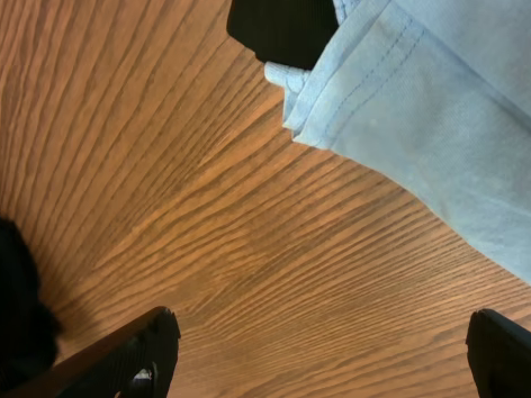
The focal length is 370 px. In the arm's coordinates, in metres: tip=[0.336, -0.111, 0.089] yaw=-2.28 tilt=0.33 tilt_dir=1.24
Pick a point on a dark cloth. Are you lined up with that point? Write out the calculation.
Dark cloth: at (281, 23)
Where the gripper would land: (380, 175)
Offset right in the image ≈ -0.038 m
Offset up in the image ≈ 0.063 m
Image right, in the arm's axes = (cos(yaw), sin(yaw)) = (cos(-2.28), sin(-2.28)) = (-0.651, -0.759)
Image up, in the arm's axes = (-sin(yaw), cos(yaw)) = (0.759, -0.651)
Move = offset right * image right + offset up * image up = -0.038 * (-0.651, -0.759) + 0.063 * (0.759, -0.651) = (0.073, -0.012) m
Target = tip + move = (0.336, -0.111) + (0.073, -0.012) = (0.409, -0.123) m
Length of the move = sqrt(0.073^2 + (-0.012)^2) = 0.074 m
Lined up (within 0.02 m)? 0.074 >= 0.02, so no
